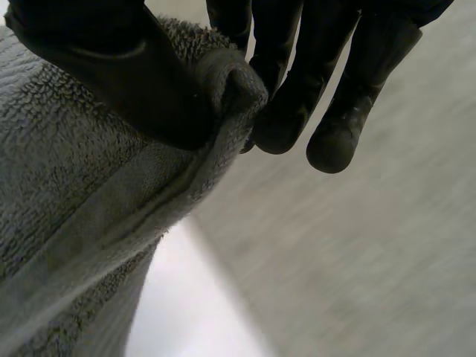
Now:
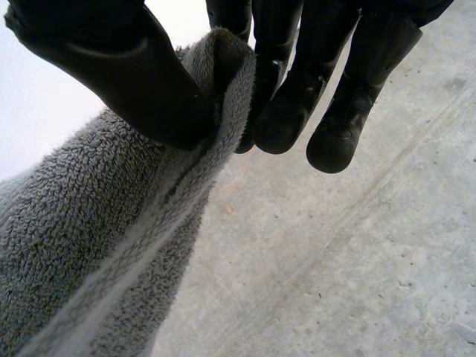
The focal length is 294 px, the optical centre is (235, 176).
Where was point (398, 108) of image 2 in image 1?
out of view
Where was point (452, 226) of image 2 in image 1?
out of view
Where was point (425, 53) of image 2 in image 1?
out of view
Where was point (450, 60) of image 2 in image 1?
out of view
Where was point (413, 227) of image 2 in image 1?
out of view
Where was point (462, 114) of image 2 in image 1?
out of view
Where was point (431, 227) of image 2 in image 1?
out of view
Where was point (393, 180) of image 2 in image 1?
out of view
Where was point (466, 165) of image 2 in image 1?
out of view
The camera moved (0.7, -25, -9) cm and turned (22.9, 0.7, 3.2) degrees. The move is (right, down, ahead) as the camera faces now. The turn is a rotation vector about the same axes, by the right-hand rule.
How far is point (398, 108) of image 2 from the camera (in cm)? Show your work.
In image 1: out of view, so can't triangulate
Depth by eye ≈ 77.9 cm
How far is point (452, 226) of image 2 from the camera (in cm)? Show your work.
In image 1: out of view, so can't triangulate
Depth by eye ≈ 61.6 cm
